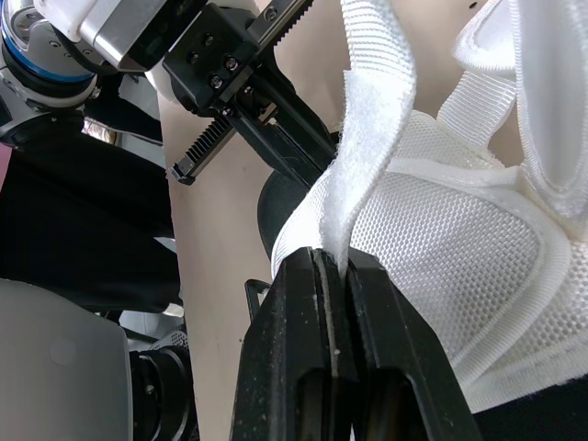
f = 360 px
Give me the depth of the surface at (339, 216). Measure in mm. Digits only.
80
camera to the surface at (206, 325) distance pls
Measure in mm. Digits only.
219
Measure the surface at (206, 325) to the surface at (339, 216), straight line. Measure in mm. Digits only.
167
Say the depth of the surface at (175, 55). Measure in mm. Digits only.
143
What depth would a depth sensor at the camera report for the surface at (506, 394) (mm)? Digits only.
96
I need to know which of the surface at (535, 243) and the surface at (395, 332) is farther from the camera.
surface at (535, 243)
